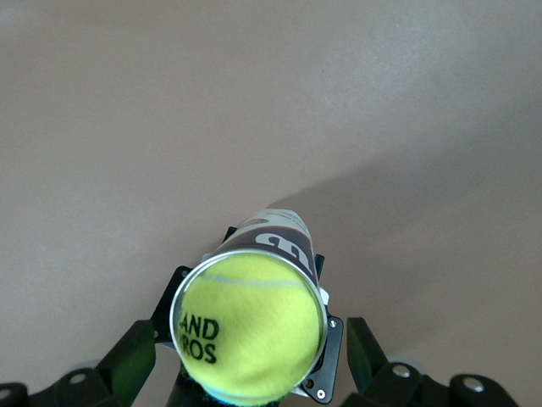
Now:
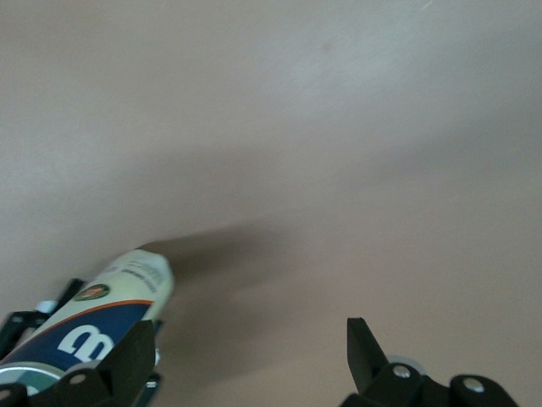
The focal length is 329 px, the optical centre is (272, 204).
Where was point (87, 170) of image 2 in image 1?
[203, 136]
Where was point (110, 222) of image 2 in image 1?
[232, 188]
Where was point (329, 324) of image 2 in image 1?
[493, 265]
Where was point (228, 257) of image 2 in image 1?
[362, 204]
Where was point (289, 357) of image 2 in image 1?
[452, 316]
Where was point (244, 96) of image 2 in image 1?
[350, 24]
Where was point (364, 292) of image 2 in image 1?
[527, 219]
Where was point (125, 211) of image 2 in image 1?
[246, 172]
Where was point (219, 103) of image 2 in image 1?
[326, 36]
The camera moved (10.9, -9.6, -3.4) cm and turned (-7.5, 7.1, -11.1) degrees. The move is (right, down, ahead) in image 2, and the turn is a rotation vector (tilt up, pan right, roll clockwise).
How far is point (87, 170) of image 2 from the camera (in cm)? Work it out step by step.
In image 1: (203, 136)
Lens distortion: small
Corrected for the turn = (203, 136) rotated by (7.5, -7.1, 11.1) degrees = (176, 69)
Shift in y = 69 - 170 = -101 px
Pixels from centre = 69 - 204 = -135 px
Depth = (focal length × move down - pixels from centre × move ahead) / shift = (329 × (-9.6) - (-135) × (-3.4)) / (-101) = (-3158.4 - 459) / (-101) = -3617.4 / (-101) = 35.8 cm
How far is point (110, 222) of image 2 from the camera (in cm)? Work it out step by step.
In image 1: (232, 188)
Lens distortion: small
Corrected for the turn = (232, 188) rotated by (7.5, -7.1, 11.1) degrees = (197, 132)
Shift in y = 132 - 222 = -90 px
Pixels from centre = 132 - 204 = -72 px
Depth = (focal length × move down - pixels from centre × move ahead) / shift = (329 × (-9.6) - (-72) × (-3.4)) / (-90) = (-3158.4 - 244.8) / (-90) = -3403.2 / (-90) = 37.8 cm
